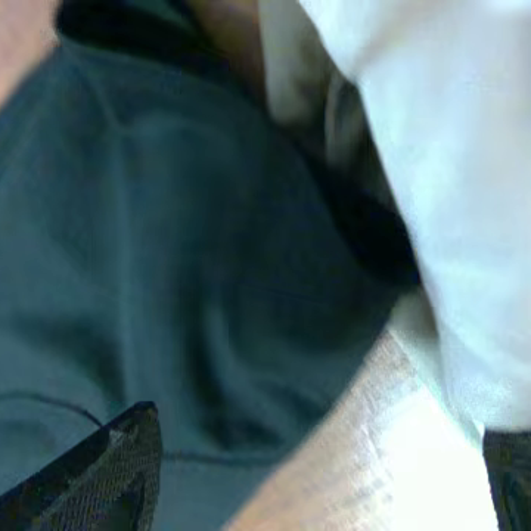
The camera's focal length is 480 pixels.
Work out how much the end effector should move sideways and vertically to point at the dark cloth at (140, 272). A rough figure will do. Answer in a sentence. To point right at the dark cloth at (140, 272), I need to shift 2 inches left and 0 inches up.
How far off is the dark cloth at (140, 272) from whoever took this picture? A rough figure will do. Answer in a sentence. The dark cloth at (140, 272) is at a depth of 6 inches.
